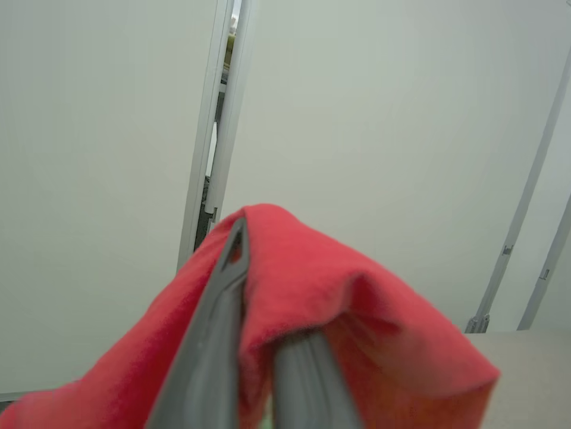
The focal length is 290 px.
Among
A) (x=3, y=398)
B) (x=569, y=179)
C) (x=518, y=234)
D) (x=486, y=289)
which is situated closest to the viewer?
(x=3, y=398)

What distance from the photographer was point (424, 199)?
35.02 inches

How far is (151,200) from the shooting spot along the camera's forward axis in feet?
1.80

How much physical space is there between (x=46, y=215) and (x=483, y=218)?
1.25m

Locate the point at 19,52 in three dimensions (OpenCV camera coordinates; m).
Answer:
(-0.410, -0.251, 0.395)

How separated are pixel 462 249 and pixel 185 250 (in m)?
0.93

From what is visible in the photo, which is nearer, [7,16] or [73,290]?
[7,16]

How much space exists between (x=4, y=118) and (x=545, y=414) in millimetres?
903

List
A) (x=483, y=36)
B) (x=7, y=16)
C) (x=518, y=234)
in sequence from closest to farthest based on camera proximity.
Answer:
(x=7, y=16) → (x=483, y=36) → (x=518, y=234)

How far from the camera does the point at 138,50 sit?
47.1cm

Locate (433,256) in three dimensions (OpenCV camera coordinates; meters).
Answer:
(0.478, 0.136, 0.987)

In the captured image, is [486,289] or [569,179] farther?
[486,289]

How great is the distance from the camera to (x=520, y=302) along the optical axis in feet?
3.54

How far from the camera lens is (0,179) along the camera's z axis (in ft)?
1.40

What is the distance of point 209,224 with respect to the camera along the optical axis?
2.043 ft

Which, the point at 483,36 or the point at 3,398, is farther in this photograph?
the point at 483,36

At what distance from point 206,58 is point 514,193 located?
1137 mm

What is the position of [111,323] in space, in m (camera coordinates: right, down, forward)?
(-0.367, 0.229, 0.578)

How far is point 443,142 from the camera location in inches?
33.58

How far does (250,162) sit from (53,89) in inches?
14.41

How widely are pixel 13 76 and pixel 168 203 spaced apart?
316 mm

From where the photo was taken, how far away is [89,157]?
0.48 meters

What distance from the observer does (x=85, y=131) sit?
1.533 feet
